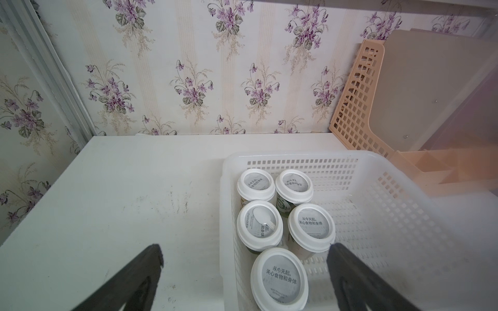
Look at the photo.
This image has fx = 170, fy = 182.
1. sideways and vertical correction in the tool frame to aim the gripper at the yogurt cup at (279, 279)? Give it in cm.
4 cm right; 14 cm down.
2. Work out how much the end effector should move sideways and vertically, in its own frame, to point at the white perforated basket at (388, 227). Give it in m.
0.28 m right; 0.19 m down.
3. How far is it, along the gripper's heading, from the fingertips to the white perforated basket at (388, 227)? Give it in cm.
Roughly 18 cm.
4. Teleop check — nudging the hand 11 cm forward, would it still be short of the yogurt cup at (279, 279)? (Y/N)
N.
